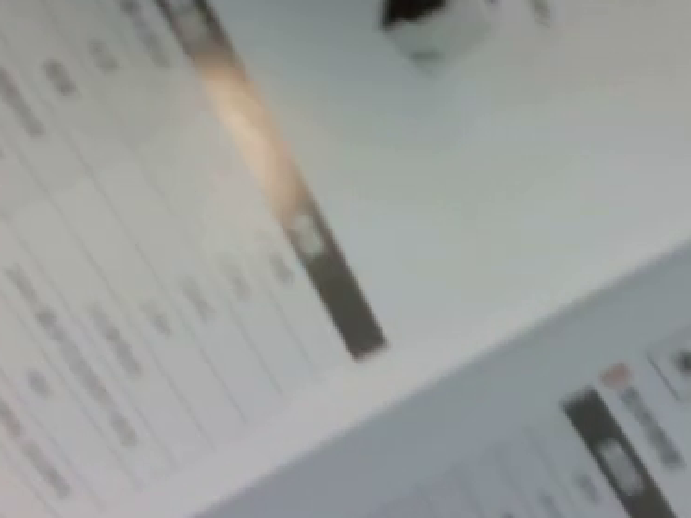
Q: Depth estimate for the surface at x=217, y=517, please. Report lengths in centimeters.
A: Looks like 22.7 centimeters.
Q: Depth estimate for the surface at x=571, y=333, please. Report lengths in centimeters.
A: Looks like 22.8 centimeters.
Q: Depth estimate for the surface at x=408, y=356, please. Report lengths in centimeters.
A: Looks like 22.9 centimeters.
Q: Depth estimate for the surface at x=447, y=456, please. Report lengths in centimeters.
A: Looks like 22.6 centimeters.
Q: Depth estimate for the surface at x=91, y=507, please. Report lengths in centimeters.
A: Looks like 22.9 centimeters.
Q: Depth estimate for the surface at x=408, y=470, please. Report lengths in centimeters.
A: Looks like 22.6 centimeters.
